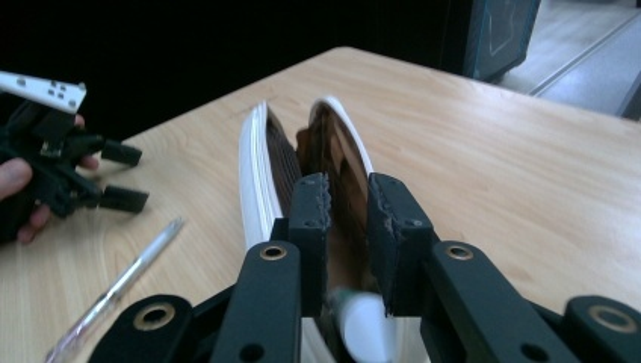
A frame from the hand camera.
* **sensor-to-spot at pixel (177, 238) distance:** 0.303 m
* **spatial distance the spot at pixel (56, 336) to the spot at pixel (58, 292):** 0.044 m
* **camera-nearest of the spot at pixel (58, 292) and the spot at pixel (514, 132):** the spot at pixel (58, 292)
* **distance from the spot at pixel (514, 132) to the spot at pixel (38, 207):** 0.496 m
* **the spot at pixel (207, 185) depth (from camera):** 0.356 m
